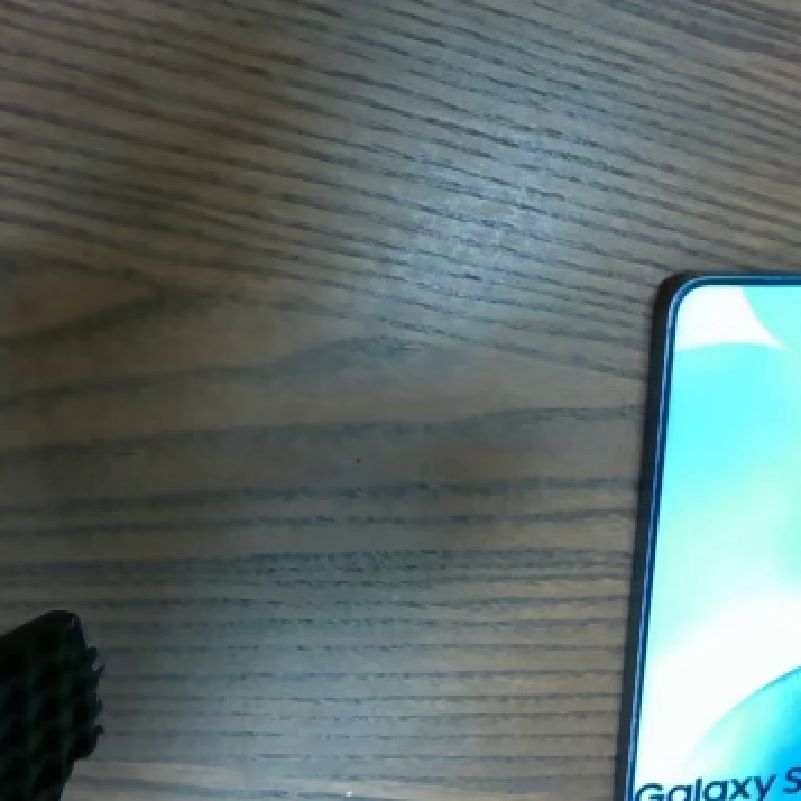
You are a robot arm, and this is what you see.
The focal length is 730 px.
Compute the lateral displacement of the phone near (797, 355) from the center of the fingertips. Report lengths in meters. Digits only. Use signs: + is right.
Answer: +0.086
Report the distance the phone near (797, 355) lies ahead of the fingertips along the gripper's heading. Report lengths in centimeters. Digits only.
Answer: 9.1
